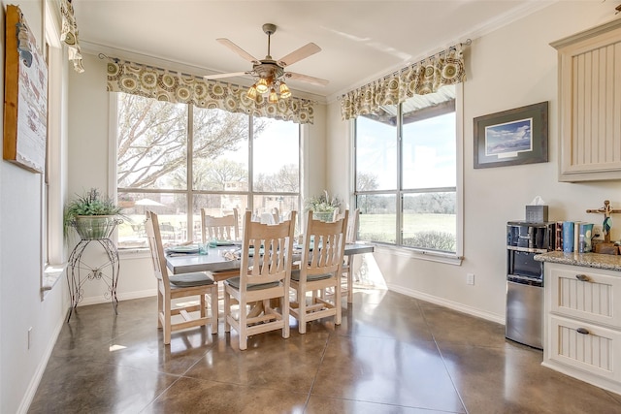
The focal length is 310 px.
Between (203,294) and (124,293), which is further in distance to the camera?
(124,293)

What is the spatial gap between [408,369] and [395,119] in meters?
3.29

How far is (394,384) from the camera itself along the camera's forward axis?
208 cm

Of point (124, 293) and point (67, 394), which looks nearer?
point (67, 394)

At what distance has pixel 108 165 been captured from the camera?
377 centimetres

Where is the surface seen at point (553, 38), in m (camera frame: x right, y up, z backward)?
(2.16, 1.50, -2.77)

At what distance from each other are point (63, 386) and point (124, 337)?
71cm

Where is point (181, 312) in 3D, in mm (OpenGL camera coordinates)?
(-1230, -1012, -2973)

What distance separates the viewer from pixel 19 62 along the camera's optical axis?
1.55 m

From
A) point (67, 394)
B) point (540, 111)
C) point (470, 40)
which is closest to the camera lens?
point (67, 394)

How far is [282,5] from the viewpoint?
9.50 feet

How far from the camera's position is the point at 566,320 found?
2213mm

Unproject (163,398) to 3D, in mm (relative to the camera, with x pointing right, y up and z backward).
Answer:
(-908, -1180, -1919)

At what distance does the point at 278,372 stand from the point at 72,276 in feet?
9.13

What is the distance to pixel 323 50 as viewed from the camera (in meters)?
3.79

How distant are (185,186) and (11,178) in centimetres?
274

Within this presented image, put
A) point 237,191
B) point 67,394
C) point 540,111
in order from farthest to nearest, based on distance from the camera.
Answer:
point 237,191 > point 540,111 > point 67,394

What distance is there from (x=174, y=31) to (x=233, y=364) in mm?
3381

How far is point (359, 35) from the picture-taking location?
344 cm

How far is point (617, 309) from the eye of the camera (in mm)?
1988

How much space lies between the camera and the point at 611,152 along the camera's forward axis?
2.21m

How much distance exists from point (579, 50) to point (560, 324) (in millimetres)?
2040

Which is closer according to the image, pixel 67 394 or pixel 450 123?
pixel 67 394
